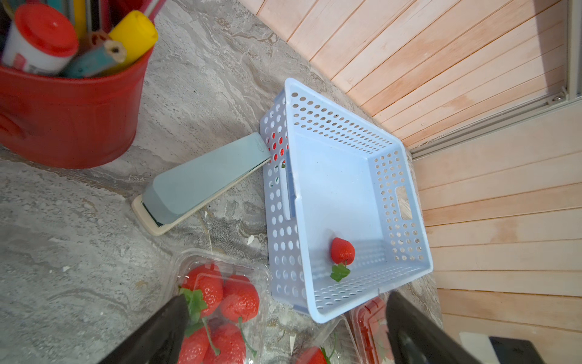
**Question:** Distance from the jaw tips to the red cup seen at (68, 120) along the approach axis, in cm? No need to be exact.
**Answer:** The forward offset of the red cup seen at (68, 120) from the gripper's fingertips along the approach axis is 6 centimeters.

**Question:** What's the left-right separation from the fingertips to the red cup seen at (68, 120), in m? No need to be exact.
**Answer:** The sideways correction needed to align the end effector with the red cup seen at (68, 120) is 0.12 meters left.

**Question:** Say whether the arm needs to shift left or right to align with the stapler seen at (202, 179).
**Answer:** Measured against the claw, the stapler seen at (202, 179) lies left.

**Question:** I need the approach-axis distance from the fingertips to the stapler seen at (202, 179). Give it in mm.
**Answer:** In the gripper's forward direction, the gap from the tips to the stapler seen at (202, 179) measures 93 millimeters.

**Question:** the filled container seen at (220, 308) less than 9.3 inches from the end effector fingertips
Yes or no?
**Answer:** yes

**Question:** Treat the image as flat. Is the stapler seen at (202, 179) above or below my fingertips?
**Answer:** In the image, the stapler seen at (202, 179) is above the fingertips.

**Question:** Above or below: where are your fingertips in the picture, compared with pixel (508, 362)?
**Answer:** The fingertips appear above pixel (508, 362) in the picture.

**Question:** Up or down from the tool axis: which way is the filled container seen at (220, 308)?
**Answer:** In the gripper's own frame, pointing straight at the filled container seen at (220, 308) requires the gripper to move down.

